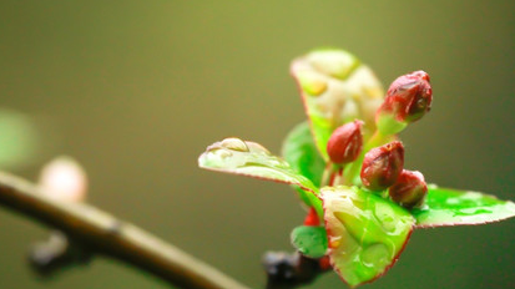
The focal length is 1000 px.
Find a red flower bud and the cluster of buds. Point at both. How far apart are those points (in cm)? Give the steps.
Red flower bud: at (404, 102), depth ≈ 13.5 cm
Cluster of buds: at (393, 152), depth ≈ 13.1 cm
Difference across the image ≈ 0.7 cm
Depth difference = 13.5 − 13.1 = 0.4 cm
Total distance = √(difference across the image² + depth difference²) = √(0.7² + 0.4²) = 0.8 cm
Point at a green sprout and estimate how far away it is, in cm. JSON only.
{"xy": [356, 168], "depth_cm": 14.3}
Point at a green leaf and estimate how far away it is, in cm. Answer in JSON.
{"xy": [256, 165], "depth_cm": 12.3}
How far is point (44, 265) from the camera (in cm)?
17.8
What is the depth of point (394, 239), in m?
0.12
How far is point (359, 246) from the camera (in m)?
0.12
